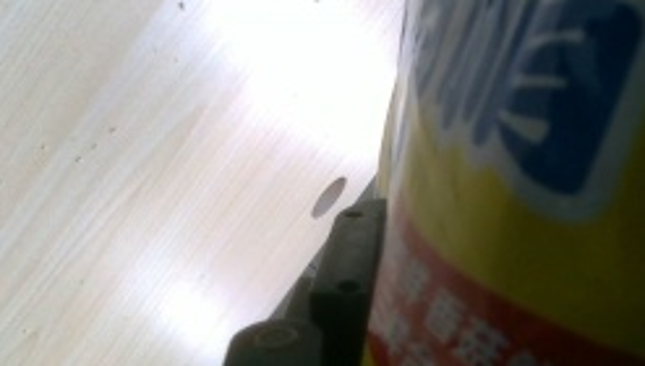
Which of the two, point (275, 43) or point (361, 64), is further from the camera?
Point (361, 64)

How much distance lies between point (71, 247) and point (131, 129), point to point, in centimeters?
Roughly 7.4 centimetres

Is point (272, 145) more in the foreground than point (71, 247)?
No

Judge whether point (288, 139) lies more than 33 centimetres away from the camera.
Yes

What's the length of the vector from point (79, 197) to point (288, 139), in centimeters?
Roughly 16.5 centimetres

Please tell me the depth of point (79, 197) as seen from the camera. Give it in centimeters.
Roughly 29.0 centimetres

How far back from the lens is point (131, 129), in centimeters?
Roughly 28.5 centimetres

